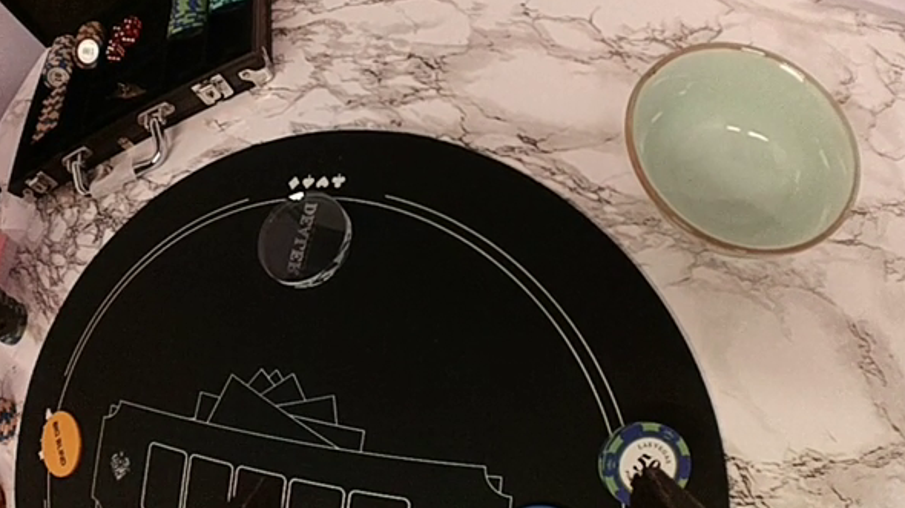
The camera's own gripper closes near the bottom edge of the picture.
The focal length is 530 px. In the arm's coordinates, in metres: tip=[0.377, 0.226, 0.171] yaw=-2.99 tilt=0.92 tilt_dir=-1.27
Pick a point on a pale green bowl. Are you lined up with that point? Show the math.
Pale green bowl: at (743, 149)
Where the gripper would land if lowered vertically: (521, 486)
Error right in the picture ≈ 0.134 m
Error up in the picture ≈ 0.158 m
Picture right, in the arm's axes = (cos(yaw), sin(yaw)) = (cos(-2.99), sin(-2.99)) = (-0.989, -0.151)
Picture up, in the arm's axes = (-sin(yaw), cos(yaw)) = (0.151, -0.989)
Move = error right × picture right + error up × picture up = 0.134 × (-0.989, -0.151) + 0.158 × (0.151, -0.989) = (-0.109, -0.176) m
Goal = tip + move = (0.377, 0.226) + (-0.109, -0.176) = (0.268, 0.050) m
Distance to move = √((-0.109)² + (-0.176)²) = 0.207 m
Lined up (within 0.02 m)? 0.207 ≥ 0.02, so no
